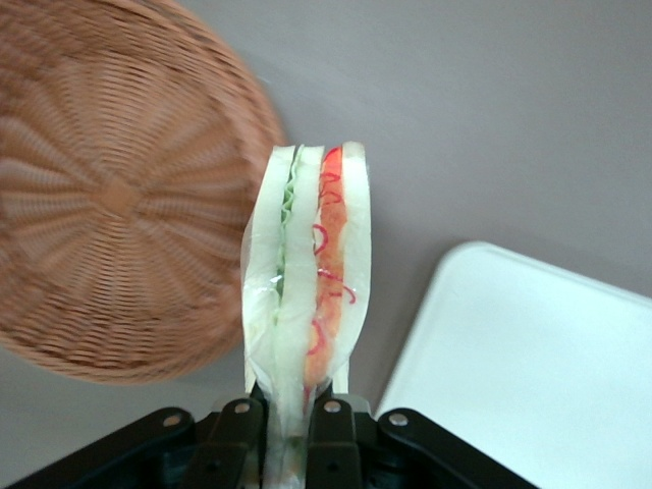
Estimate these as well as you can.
Looking at this photo, what's the depth of the tray near x=530, y=367? Write "n/a" for anything that's not in the picture.
36.0 centimeters
How far do you reckon the spot at pixel x=80, y=326 is from the basket near x=112, y=204? Write "n/a" for anything that's not in the picture.
11.0 centimeters
What is the true 3D distance from the spot at pixel x=37, y=47 to the spot at pixel x=566, y=179?
41.9 centimeters
